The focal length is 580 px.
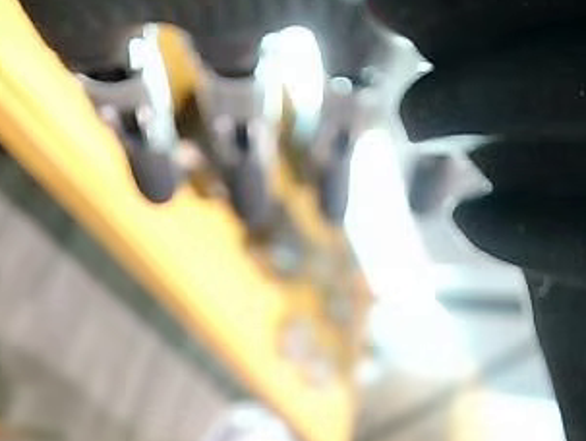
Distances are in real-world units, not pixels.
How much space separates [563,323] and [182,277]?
66.8 centimetres

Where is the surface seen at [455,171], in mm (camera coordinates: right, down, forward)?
(33, -9, 124)

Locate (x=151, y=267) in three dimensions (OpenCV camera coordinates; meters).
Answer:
(-0.168, 0.057, 0.695)

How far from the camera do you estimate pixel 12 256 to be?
0.75 m

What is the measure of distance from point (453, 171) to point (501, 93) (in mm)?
62

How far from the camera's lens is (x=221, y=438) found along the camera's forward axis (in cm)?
33.4

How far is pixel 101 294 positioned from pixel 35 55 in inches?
17.41

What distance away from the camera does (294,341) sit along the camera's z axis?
995mm

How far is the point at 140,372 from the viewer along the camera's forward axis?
3.228 feet

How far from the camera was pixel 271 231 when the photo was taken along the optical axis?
0.87 metres

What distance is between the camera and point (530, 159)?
0.07 metres

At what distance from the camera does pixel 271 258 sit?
0.89 m

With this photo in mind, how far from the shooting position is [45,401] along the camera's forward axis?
789 mm

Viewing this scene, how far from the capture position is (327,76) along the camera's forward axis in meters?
0.11

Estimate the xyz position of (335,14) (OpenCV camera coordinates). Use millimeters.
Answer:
(6, -29, 92)
